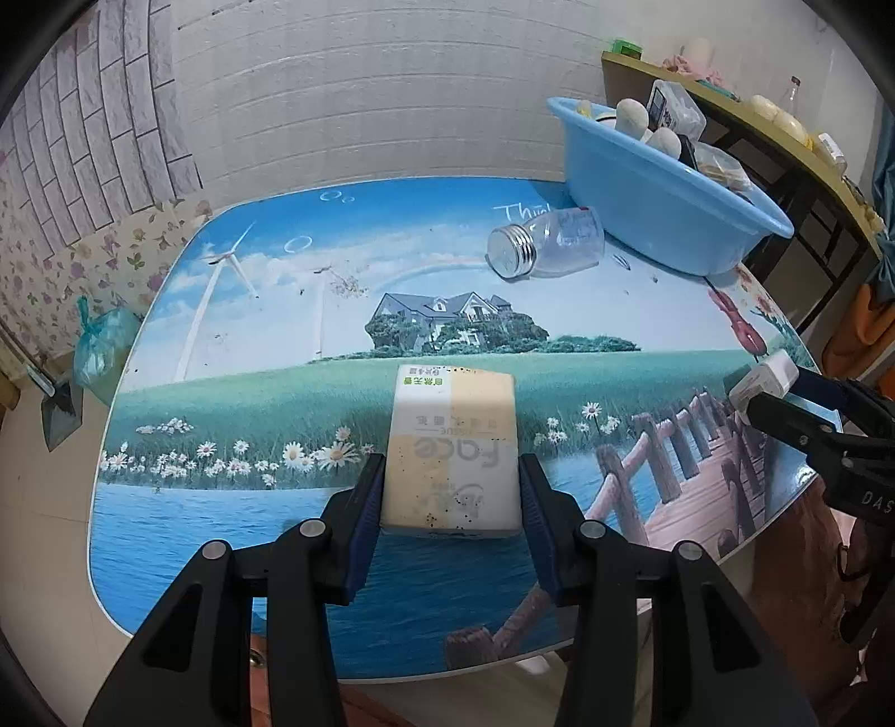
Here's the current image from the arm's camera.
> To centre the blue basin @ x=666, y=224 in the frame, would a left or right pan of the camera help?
right
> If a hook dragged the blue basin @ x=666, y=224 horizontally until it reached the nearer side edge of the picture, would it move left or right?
right
